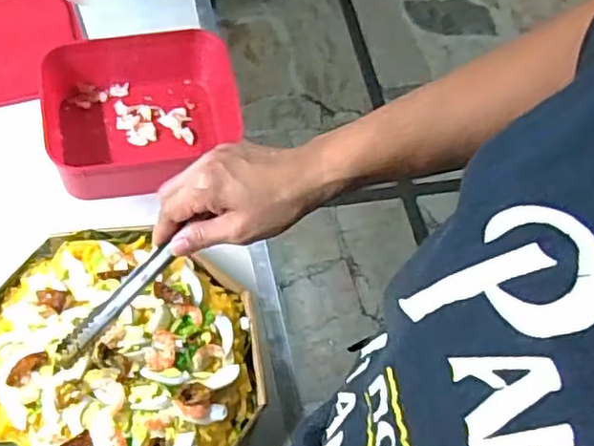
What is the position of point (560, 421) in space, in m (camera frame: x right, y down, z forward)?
(0.079, 0.064, 0.214)

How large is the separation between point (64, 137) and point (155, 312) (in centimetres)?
25.8

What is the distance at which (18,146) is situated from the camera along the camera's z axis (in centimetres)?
66.9

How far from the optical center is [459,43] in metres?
1.80

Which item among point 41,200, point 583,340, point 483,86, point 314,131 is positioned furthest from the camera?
point 314,131

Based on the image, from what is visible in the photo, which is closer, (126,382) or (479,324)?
(479,324)

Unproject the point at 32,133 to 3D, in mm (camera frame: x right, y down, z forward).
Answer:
(-300, -104, 676)

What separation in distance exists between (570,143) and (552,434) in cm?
10.4

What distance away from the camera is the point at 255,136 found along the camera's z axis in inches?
60.01

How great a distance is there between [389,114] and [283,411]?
28.1 cm

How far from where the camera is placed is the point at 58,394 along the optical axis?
0.48 m

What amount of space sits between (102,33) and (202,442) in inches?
21.17

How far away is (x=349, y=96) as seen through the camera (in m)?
1.67

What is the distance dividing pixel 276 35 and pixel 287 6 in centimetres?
8.3

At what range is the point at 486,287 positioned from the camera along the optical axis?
25.0 centimetres

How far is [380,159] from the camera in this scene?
428 millimetres

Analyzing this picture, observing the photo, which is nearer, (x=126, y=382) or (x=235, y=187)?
(x=235, y=187)

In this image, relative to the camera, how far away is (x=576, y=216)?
23.8 cm

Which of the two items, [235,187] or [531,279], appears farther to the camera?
[235,187]

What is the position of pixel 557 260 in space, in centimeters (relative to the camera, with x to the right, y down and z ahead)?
(8.4, 1.4, 23.6)

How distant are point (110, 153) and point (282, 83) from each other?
3.582 feet

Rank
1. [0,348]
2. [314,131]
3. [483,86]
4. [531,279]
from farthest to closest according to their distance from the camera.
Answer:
[314,131]
[0,348]
[483,86]
[531,279]

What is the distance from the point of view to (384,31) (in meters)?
1.82
